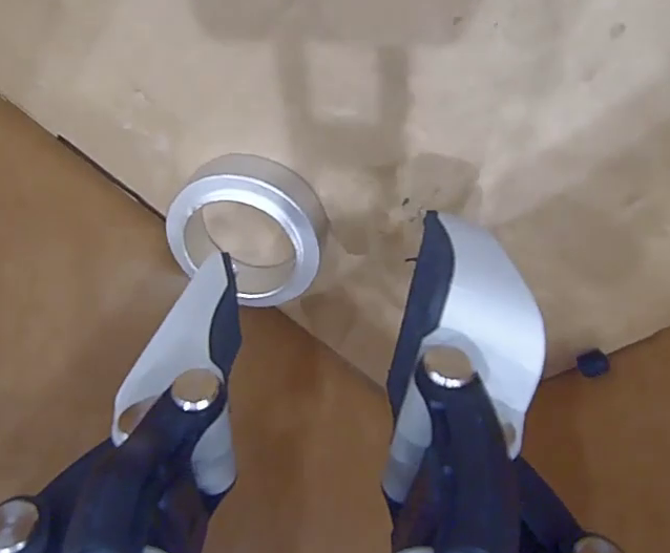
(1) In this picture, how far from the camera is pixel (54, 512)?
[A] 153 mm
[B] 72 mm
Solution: B
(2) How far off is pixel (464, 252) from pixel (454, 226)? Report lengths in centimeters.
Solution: 1.0 cm.
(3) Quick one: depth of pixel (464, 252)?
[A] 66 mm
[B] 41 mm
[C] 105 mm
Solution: C
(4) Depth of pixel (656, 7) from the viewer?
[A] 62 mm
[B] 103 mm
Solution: B
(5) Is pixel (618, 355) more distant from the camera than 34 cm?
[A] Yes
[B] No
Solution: B
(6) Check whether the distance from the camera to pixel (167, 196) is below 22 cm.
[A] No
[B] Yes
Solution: B
